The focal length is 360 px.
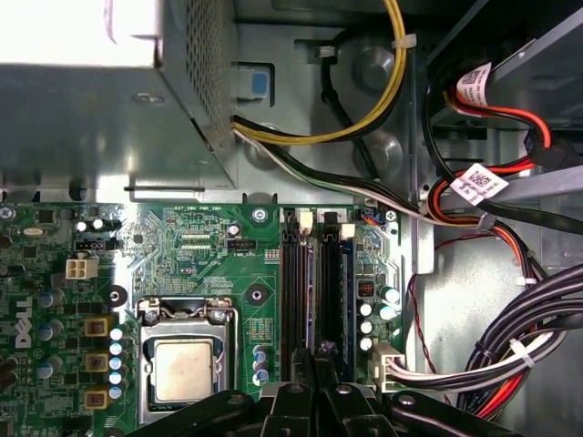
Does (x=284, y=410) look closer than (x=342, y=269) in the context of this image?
Yes

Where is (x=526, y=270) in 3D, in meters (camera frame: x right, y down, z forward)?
(0.110, 0.022, 0.167)

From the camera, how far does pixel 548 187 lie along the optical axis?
0.111m

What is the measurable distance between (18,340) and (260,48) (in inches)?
8.20

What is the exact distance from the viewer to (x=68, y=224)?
191mm

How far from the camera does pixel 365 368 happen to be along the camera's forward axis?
7.43 inches

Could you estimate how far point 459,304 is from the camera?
22.1 centimetres

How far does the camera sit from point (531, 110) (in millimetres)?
182

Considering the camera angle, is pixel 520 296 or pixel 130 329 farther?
pixel 130 329

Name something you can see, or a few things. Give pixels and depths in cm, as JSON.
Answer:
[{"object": "power supply box", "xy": [92, 119], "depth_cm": 8.2}, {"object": "black socket strips", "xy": [296, 291], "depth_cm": 19.4}, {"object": "blue ram", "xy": [346, 301], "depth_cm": 18.1}, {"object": "green motherboard", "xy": [201, 247], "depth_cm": 19.6}, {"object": "processor socket", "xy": [183, 369], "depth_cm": 18.7}]

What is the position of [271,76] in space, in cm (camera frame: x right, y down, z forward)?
(-1.1, -8.7, 21.3)

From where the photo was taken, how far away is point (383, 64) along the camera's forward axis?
0.217 meters

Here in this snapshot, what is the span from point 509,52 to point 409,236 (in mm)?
104

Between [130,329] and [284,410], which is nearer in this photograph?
[284,410]

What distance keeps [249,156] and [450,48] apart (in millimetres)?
122

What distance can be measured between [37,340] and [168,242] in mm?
85

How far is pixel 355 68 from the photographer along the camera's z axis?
0.710 ft

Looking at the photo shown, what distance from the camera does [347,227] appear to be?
0.184 metres
